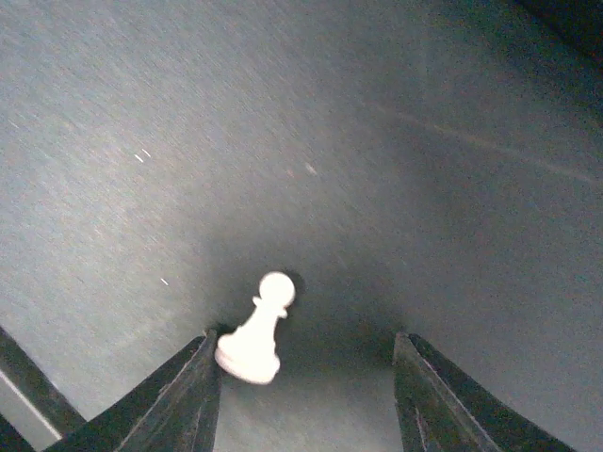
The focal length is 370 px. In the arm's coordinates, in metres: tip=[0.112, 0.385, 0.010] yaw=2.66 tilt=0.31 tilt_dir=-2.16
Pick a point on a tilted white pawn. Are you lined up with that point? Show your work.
Tilted white pawn: pixel (256, 331)
Where the gripper would land: (308, 355)
Gap right in the image ≈ -0.013 m
Gap up in the image ≈ 0.007 m
Image right, in the arm's axes = (cos(yaw), sin(yaw)) = (cos(2.66), sin(2.66)) = (-0.886, 0.463)
Image up, in the arm's axes = (-sin(yaw), cos(yaw)) = (-0.463, -0.886)
Move = gap right × image right + gap up × image up = -0.013 × (-0.886, 0.463) + 0.007 × (-0.463, -0.886) = (0.008, -0.012) m
New position = tip + move = (0.112, 0.385) + (0.008, -0.012) = (0.120, 0.373) m
Distance to move = √(0.008² + (-0.012)²) = 0.014 m
Lined up (within 0.02 m)? 0.014 < 0.02, so yes
